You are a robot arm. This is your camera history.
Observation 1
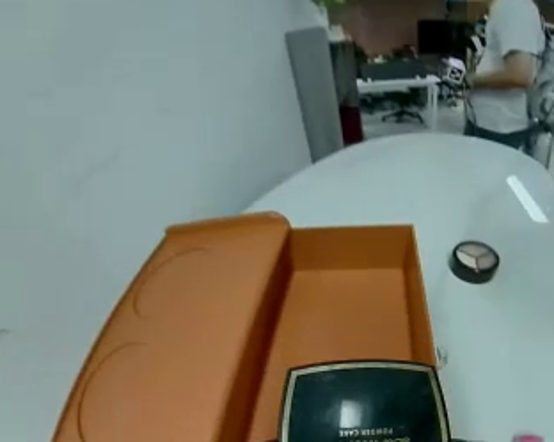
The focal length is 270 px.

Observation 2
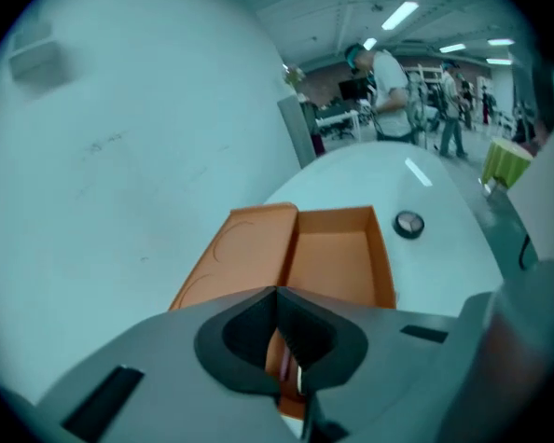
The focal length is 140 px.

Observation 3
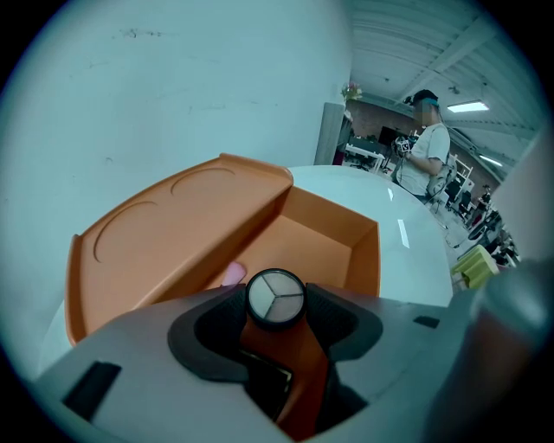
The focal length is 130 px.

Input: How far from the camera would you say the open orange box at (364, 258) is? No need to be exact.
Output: about 12 cm
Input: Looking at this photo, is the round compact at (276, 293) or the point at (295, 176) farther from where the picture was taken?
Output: the point at (295, 176)
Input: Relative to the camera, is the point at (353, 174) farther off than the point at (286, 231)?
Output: yes
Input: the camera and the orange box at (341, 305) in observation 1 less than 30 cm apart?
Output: yes
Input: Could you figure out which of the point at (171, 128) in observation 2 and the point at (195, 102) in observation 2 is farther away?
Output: the point at (195, 102) in observation 2
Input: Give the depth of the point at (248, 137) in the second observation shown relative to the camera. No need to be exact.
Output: about 47 cm
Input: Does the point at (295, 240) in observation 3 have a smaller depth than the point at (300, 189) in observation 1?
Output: yes
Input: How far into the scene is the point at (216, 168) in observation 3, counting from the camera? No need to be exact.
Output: about 17 cm
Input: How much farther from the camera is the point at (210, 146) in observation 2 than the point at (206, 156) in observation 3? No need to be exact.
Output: 7 cm
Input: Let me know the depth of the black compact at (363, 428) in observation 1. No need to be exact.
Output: about 6 cm
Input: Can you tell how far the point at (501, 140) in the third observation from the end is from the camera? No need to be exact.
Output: about 97 cm
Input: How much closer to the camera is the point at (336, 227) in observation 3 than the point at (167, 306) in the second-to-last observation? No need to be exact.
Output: 4 cm
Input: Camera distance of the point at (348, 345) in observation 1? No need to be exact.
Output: about 19 cm
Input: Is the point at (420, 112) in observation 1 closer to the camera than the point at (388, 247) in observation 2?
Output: no
